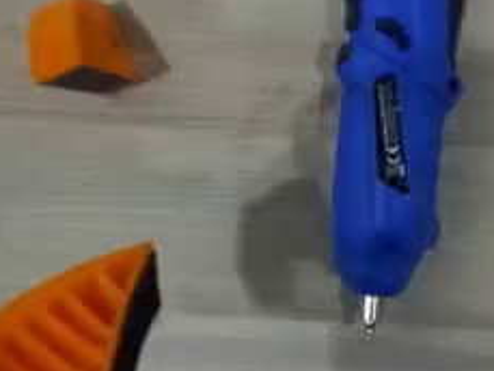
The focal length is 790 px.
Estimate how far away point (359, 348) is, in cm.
38.7
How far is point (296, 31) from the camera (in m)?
0.371
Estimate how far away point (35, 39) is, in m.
0.305
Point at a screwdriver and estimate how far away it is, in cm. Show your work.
Location: (398, 78)
Opposite edges: (340, 83), (458, 86)
Span in pixels = √((458 − 340)² + (86 − 83)²) = 118 px
Actual span ≈ 5.2 cm
Depth = focal length × actual span ÷ span in pixels = 790 × 5.2 ÷ 118 = 34.8 cm
